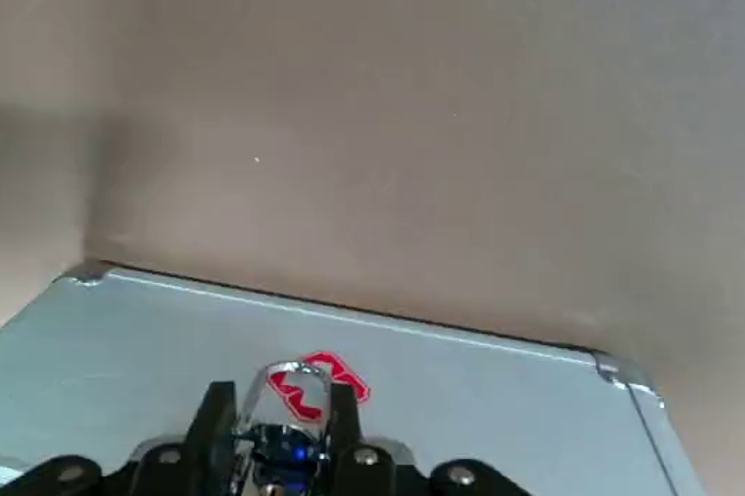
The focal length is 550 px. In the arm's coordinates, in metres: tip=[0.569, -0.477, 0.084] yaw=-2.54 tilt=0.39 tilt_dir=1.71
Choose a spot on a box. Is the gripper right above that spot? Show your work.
Box: at (454, 383)
Going straight down, the gripper lands at: (284, 412)
Offset right in the picture ≈ 0.050 m
Offset up in the picture ≈ -0.024 m (measured parallel to the ground, though from here the point appears above the landing spot)
Picture right, in the arm's axes = (cos(yaw), sin(yaw)) = (cos(-2.54), sin(-2.54)) = (-0.824, -0.566)
Picture up, in the arm's axes = (-sin(yaw), cos(yaw)) = (0.566, -0.824)
Move = offset right × picture right + offset up × picture up = 0.050 × (-0.824, -0.566) + (-0.024) × (0.566, -0.824) = (-0.055, -0.009) m
New position = tip + move = (0.569, -0.477) + (-0.055, -0.009) = (0.514, -0.486) m
Length of the move = √((-0.055)² + (-0.009)²) = 0.056 m
Lined up (within 0.02 m)? 0.056 ≥ 0.02, so no
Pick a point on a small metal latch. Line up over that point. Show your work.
Small metal latch: at (282, 414)
Going straight down, the gripper lands at: (284, 412)
Offset right in the picture ≈ -0.005 m
Offset up in the picture ≈ -0.016 m
Picture right, in the arm's axes = (cos(yaw), sin(yaw)) = (cos(-2.54), sin(-2.54)) = (-0.824, -0.566)
Picture up, in the arm's axes = (-sin(yaw), cos(yaw)) = (0.566, -0.824)
Move = offset right × picture right + offset up × picture up = -0.005 × (-0.824, -0.566) + (-0.016) × (0.566, -0.824) = (-0.005, 0.016) m
New position = tip + move = (0.569, -0.477) + (-0.005, 0.016) = (0.564, -0.461) m
Length of the move = √((-0.005)² + 0.016²) = 0.017 m
Lined up before the move (within 0.02 m)? 0.017 < 0.02, so yes
